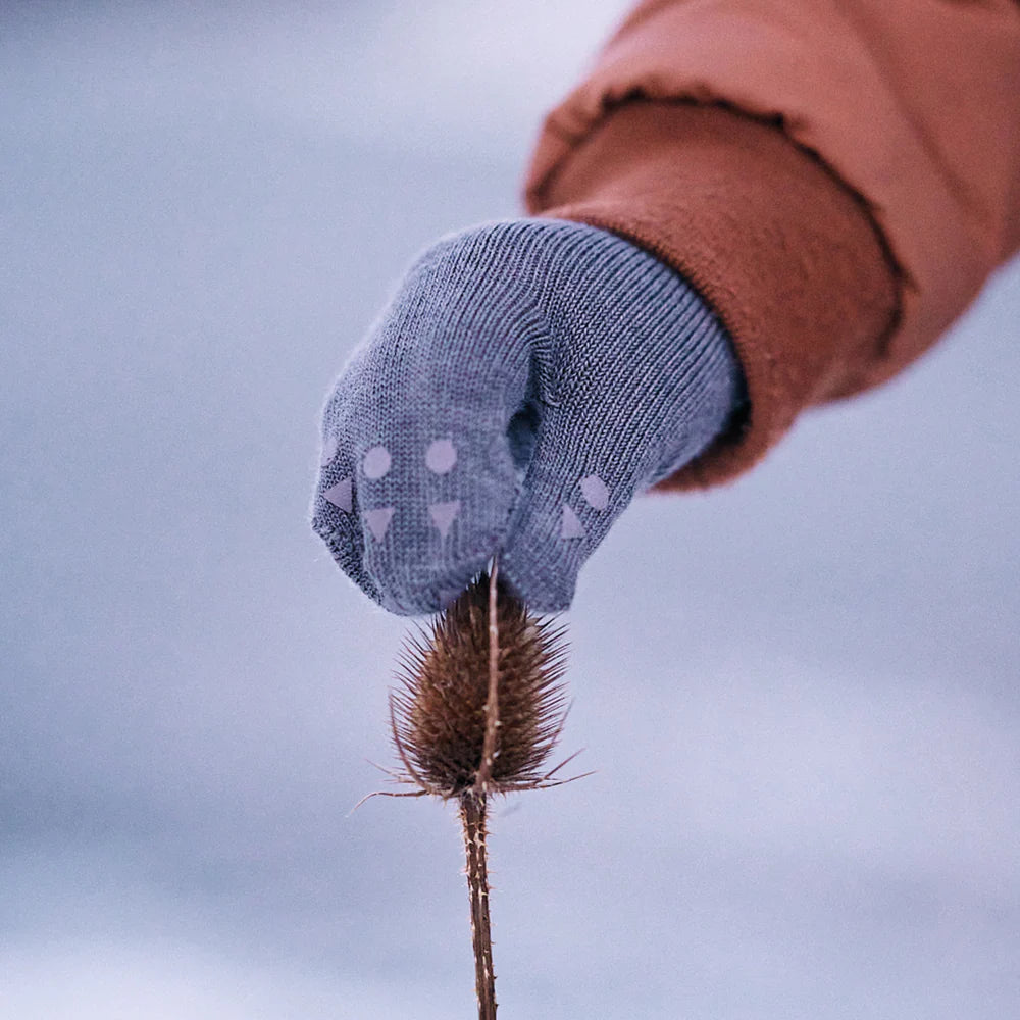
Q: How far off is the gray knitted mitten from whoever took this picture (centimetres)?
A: approx. 35 cm
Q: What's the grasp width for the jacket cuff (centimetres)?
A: approx. 8 cm
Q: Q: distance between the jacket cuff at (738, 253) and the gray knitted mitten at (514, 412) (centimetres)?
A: approx. 6 cm
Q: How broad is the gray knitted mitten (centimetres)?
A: approx. 9 cm
